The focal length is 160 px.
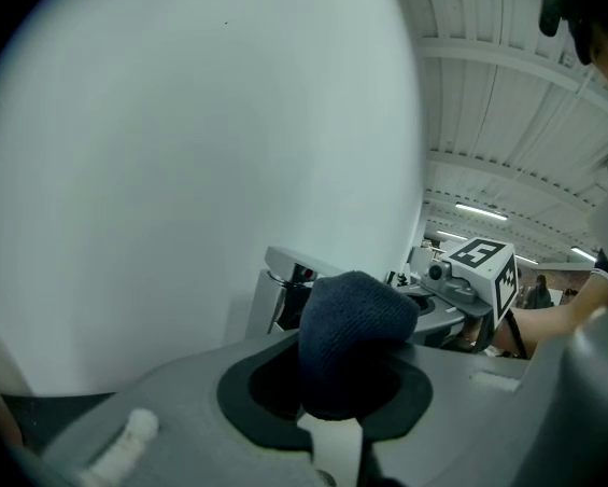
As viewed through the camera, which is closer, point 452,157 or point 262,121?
point 262,121

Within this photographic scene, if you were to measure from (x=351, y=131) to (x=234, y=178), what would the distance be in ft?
0.872

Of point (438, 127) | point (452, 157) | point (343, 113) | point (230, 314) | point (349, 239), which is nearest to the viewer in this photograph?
point (230, 314)

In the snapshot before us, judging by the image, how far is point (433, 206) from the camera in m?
3.620

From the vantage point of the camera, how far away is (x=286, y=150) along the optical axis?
0.185 meters

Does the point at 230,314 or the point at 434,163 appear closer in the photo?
the point at 230,314

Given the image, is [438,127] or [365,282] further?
[438,127]

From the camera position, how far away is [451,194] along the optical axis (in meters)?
2.738

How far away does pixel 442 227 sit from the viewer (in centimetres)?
420.0

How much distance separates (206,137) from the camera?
0.376 feet

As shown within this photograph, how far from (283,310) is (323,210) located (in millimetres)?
194

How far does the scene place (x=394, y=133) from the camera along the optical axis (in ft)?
1.684

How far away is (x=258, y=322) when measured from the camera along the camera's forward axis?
149 mm

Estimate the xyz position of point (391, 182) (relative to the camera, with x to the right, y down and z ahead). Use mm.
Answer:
(368, -265, 619)

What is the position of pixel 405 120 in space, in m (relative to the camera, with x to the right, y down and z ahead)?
(0.485, -0.619, 0.610)

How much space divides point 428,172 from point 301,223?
11.569 ft

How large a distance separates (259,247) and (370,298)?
0.491 feet

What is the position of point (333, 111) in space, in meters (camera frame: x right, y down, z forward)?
(0.045, -0.219, 0.226)

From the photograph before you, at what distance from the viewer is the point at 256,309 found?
15.2 centimetres

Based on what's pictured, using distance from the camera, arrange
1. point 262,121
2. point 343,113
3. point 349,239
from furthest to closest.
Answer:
1. point 349,239
2. point 343,113
3. point 262,121

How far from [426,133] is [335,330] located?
244.3 centimetres

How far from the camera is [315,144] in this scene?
0.723ft

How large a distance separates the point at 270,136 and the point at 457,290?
0.260 meters
